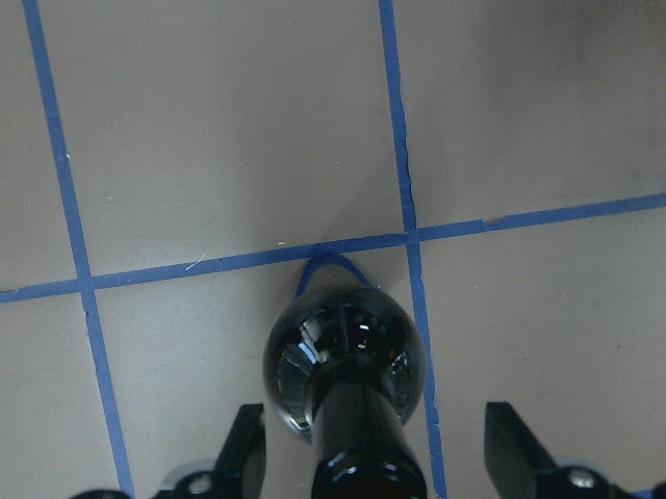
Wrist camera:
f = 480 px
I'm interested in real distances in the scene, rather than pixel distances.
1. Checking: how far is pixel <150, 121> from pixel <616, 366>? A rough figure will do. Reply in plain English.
The estimated distance from pixel <616, 366> to pixel <150, 121> is 40 centimeters.
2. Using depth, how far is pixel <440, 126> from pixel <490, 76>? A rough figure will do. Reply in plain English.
The estimated distance from pixel <490, 76> to pixel <440, 126> is 5 centimeters.
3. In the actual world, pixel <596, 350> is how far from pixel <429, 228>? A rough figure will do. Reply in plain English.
The Euclidean distance from pixel <596, 350> to pixel <429, 228> measures 17 centimeters.
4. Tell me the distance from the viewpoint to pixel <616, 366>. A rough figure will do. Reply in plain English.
Relative to the camera, pixel <616, 366> sits at a depth of 38 centimeters.
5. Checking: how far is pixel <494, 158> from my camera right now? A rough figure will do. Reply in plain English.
The range from the camera to pixel <494, 158> is 36 centimeters.
